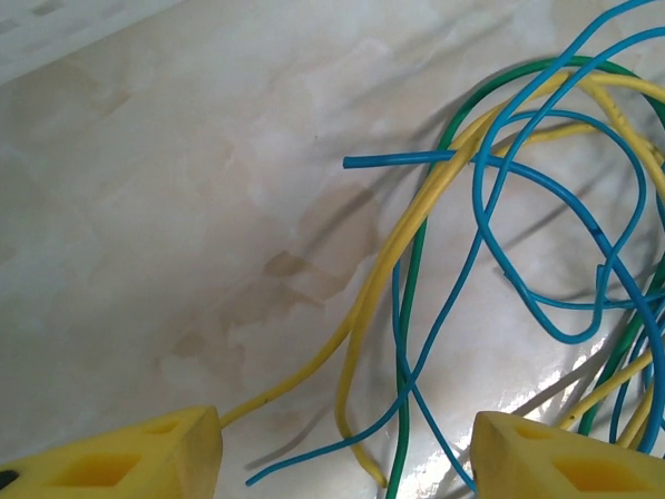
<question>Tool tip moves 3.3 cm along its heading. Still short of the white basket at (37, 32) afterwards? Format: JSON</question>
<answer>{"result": true}</answer>
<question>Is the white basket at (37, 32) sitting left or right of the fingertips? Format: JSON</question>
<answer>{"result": "left"}</answer>
